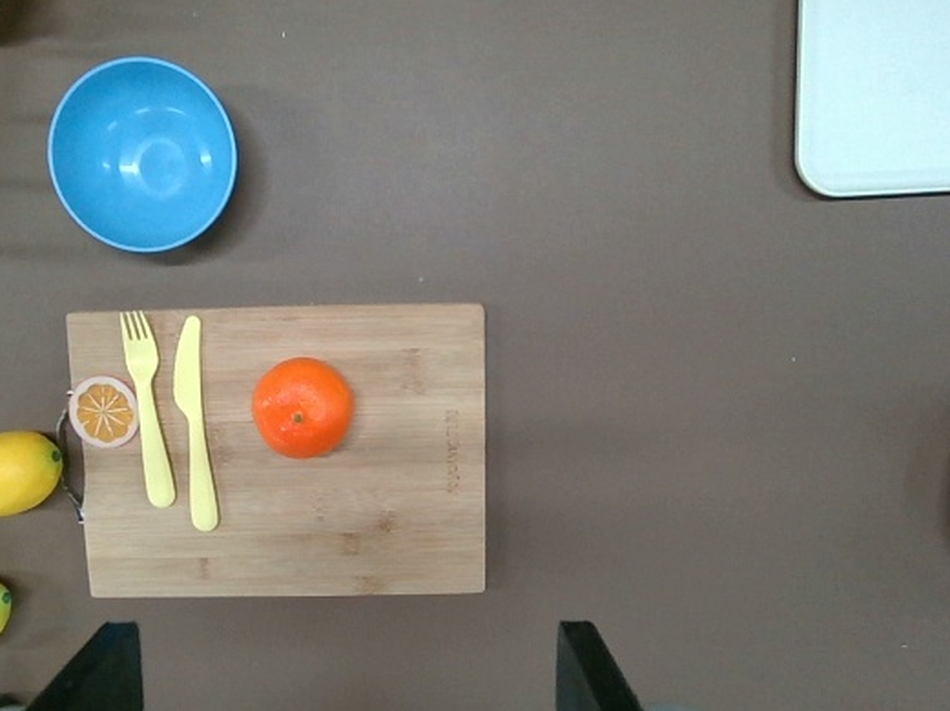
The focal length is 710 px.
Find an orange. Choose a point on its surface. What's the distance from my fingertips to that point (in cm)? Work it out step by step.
Where the fingertips would meet: at (351, 637), depth ≈ 16.4 cm
Orange: at (305, 407), depth ≈ 50.6 cm
Forward = object depth − fingertip depth = 50.6 − 16.4 = 34.2 cm
Right of the fingertips ≈ -5.4 cm
Down from the fingertips ≈ -3.6 cm
Straight-line distance = √(forward² + right² + down²) = √(34.2² + (-5.4)² + (-3.6)²) = 34.8 cm
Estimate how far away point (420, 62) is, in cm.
54.0
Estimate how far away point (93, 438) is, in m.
0.563
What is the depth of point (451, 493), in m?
0.570
